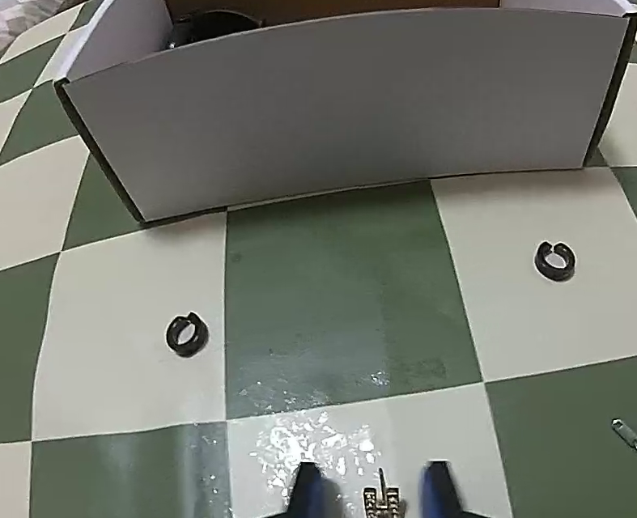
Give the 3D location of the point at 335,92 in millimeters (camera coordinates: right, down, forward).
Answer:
(4, -50, 144)

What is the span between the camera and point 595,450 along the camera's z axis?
114 mm

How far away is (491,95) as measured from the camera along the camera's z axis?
0.146m

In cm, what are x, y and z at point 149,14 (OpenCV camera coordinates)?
(-7.7, -11.2, 19.7)

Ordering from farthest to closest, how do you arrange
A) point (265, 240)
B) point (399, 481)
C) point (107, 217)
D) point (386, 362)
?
point (107, 217) → point (265, 240) → point (386, 362) → point (399, 481)

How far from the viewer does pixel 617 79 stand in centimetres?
13.6

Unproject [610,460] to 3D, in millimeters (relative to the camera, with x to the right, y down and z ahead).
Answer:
(80, 53, 111)

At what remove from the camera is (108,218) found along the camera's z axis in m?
0.192

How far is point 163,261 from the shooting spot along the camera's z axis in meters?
0.174

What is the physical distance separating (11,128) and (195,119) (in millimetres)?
193

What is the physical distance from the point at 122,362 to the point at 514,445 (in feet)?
0.405

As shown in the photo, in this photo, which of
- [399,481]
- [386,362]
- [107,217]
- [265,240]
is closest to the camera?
[399,481]

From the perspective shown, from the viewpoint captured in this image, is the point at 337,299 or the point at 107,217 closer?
the point at 337,299

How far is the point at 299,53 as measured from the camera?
132 mm

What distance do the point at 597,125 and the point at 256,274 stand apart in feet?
0.430

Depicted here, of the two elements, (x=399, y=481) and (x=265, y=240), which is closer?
(x=399, y=481)

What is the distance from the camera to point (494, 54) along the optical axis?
13.3 centimetres

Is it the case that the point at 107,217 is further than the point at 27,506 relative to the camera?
Yes

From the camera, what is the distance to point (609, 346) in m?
0.131

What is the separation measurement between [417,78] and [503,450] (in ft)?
0.359

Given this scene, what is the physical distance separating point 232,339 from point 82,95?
9.0 cm

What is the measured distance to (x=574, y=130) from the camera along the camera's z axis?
0.156 meters

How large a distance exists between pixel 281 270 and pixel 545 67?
0.352 ft
